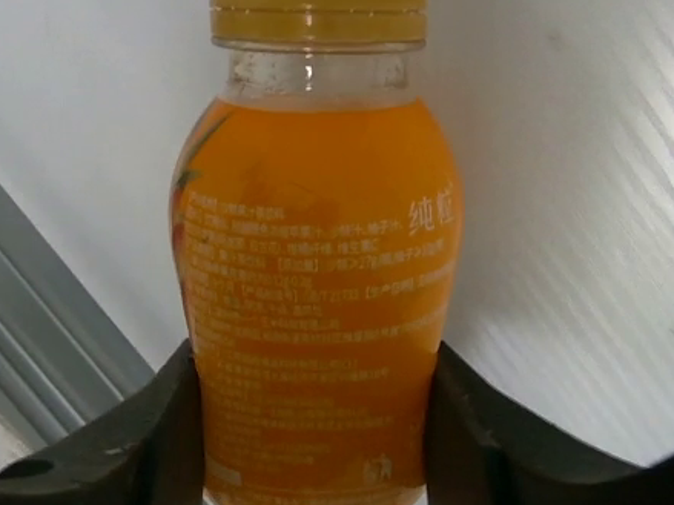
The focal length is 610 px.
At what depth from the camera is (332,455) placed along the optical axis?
4.47 inches

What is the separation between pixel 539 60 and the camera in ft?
0.46

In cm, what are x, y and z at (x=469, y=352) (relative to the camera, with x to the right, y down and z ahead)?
(3.6, 2.7, 16.6)

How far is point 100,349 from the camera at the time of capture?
0.707ft

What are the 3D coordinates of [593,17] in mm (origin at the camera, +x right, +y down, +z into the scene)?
(56, -51, 133)

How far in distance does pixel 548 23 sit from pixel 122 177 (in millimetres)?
129

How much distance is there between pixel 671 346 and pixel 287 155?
10.9 cm

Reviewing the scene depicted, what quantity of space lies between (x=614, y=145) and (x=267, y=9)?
86mm

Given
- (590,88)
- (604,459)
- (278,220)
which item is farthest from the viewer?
(590,88)

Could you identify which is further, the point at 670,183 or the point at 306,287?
the point at 670,183

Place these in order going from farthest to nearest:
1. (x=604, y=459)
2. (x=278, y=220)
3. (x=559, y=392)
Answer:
(x=559, y=392)
(x=278, y=220)
(x=604, y=459)

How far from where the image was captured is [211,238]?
4.12 inches

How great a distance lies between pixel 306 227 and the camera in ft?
0.33

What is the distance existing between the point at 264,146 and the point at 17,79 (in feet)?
0.43

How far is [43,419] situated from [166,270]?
3.92 inches

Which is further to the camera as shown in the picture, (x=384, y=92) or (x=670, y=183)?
(x=670, y=183)

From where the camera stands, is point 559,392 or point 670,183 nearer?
point 670,183

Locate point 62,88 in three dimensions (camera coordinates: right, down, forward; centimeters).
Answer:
(-8.5, -5.1, 18.4)

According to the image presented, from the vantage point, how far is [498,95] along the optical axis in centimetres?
14.4

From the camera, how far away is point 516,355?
162 millimetres

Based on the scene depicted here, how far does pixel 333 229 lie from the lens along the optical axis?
0.327ft

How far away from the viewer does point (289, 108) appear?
0.10m

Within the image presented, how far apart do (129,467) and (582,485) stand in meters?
0.06
